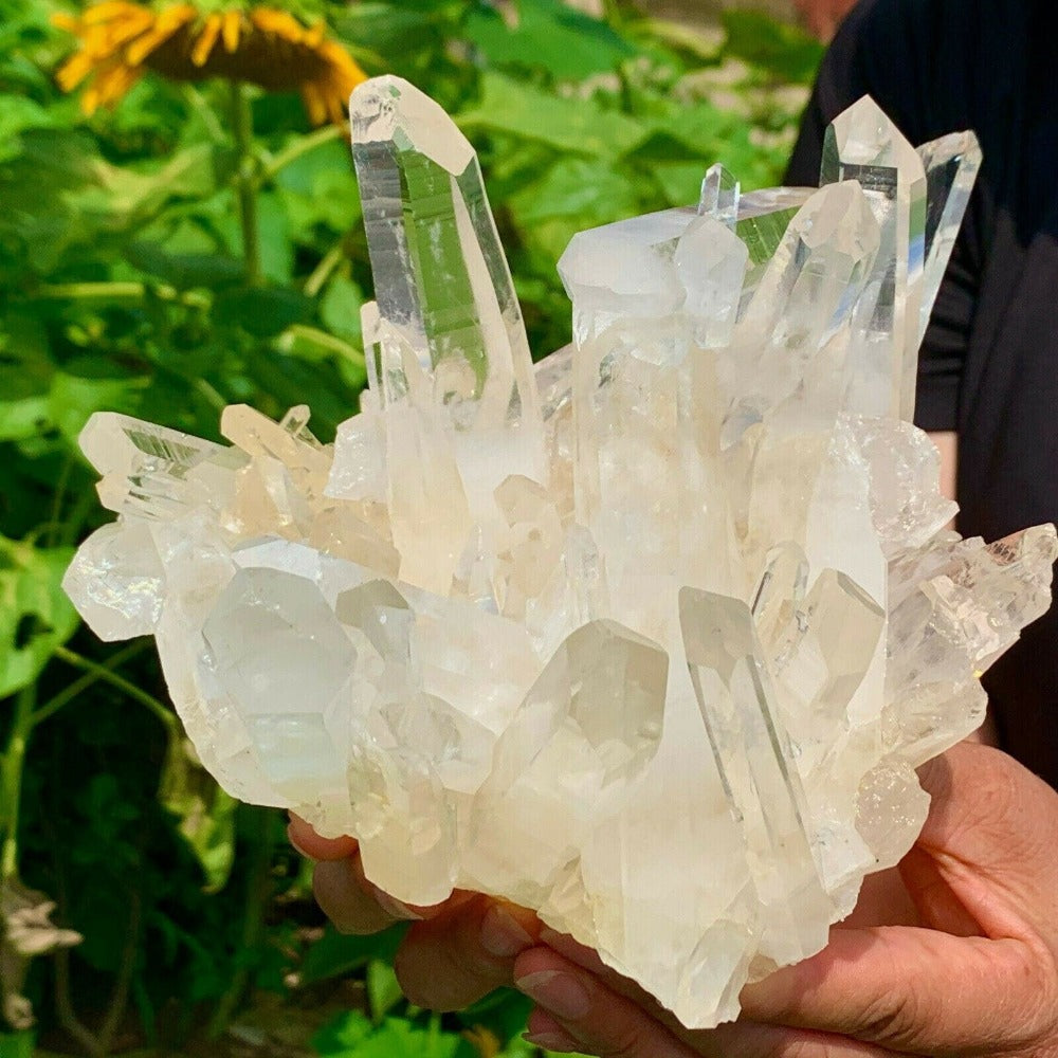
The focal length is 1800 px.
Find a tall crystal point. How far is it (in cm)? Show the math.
Pixel: (444, 277)
Edges: (381, 77), (508, 471)
Size in pixels = sqrt((508 - 381)**2 + (471 - 77)**2) = 414 px
Actual size ~ 6.9 cm
Depth = focal length * actual size / size in pixels = 1800 * 6.9 / 414 = 30.0 cm
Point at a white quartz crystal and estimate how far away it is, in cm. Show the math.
Pixel: (591, 559)
Edges: (103, 633), (1051, 529)
Size in pixels = sqrt((1051 - 103)**2 + (633 - 529)**2) = 954 px
Actual size ~ 15.0 cm
Depth = focal length * actual size / size in pixels = 1800 * 15.0 / 954 = 28.3 cm
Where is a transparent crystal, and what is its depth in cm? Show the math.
Pixel: (899, 236)
Edges: (864, 96), (909, 420)
Size in pixels = sqrt((909 - 864)**2 + (420 - 96)**2) = 327 px
Actual size ~ 5.6 cm
Depth = focal length * actual size / size in pixels = 1800 * 5.6 / 327 = 30.8 cm
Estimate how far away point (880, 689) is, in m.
0.285
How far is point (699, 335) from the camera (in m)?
0.279
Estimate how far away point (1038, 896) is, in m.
0.335
